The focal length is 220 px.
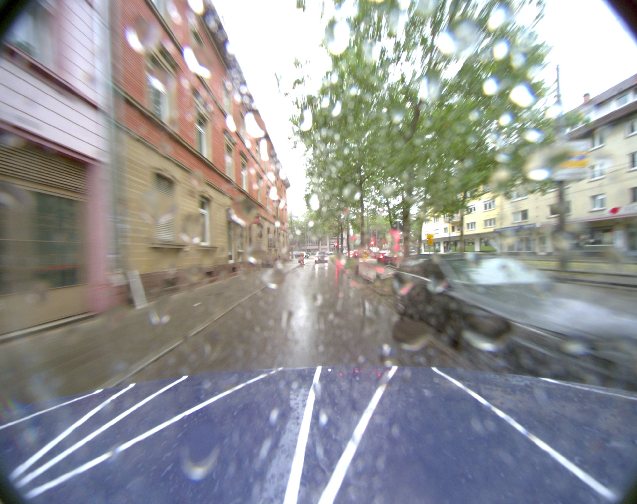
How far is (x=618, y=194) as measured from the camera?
1862 cm

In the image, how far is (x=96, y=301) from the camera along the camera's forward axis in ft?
15.9

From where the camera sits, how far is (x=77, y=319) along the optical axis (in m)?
4.68

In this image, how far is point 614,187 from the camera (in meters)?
18.9

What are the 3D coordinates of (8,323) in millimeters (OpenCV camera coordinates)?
(-5087, 1122, 3662)

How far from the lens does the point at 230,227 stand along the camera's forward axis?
43.8 ft

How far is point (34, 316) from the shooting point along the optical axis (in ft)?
13.0

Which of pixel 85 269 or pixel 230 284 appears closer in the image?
pixel 85 269

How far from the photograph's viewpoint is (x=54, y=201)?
4344 mm

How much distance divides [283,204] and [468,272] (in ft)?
94.4

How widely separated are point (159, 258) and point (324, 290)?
20.4ft

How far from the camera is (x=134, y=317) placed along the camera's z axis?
551cm

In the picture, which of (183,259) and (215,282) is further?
(215,282)

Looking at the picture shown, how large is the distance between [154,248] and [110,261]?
143 centimetres

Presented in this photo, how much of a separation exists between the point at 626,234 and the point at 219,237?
3105cm

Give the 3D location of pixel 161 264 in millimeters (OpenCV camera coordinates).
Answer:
(-4959, 323, 7026)

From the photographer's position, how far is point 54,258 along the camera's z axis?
4853mm

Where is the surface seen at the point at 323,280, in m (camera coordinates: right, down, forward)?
(0.24, 1.57, 13.45)

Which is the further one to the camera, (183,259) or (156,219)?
(183,259)

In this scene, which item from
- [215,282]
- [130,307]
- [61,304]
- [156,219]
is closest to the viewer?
[61,304]

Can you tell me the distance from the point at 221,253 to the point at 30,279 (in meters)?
7.05

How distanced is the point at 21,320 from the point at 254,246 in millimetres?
13198

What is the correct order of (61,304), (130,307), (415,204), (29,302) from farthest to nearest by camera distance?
(415,204)
(130,307)
(61,304)
(29,302)
